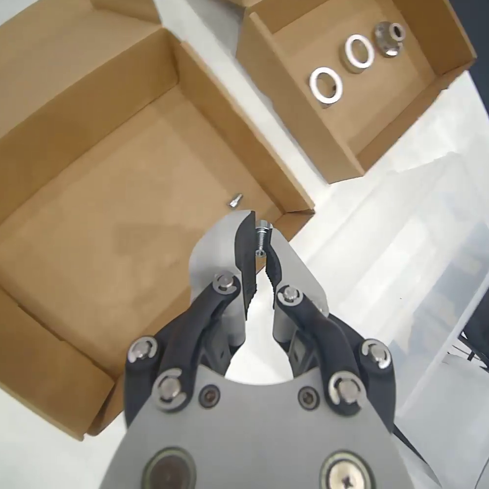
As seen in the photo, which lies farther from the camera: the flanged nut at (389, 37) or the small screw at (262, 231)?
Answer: The flanged nut
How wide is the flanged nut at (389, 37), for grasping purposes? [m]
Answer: About 0.04 m
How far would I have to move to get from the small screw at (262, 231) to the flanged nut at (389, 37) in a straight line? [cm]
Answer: About 41 cm
